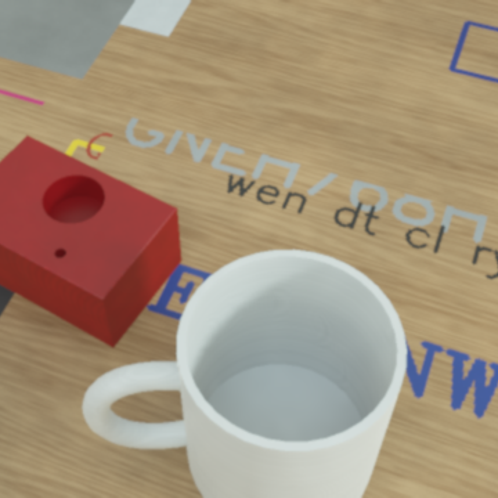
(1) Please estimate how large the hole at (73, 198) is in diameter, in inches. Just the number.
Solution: 1
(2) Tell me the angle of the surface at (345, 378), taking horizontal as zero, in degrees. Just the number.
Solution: 90
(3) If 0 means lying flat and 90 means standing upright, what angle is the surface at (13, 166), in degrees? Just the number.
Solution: 0
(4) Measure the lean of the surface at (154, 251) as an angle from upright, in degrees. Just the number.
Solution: 0
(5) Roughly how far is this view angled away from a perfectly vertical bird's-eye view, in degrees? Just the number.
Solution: 36
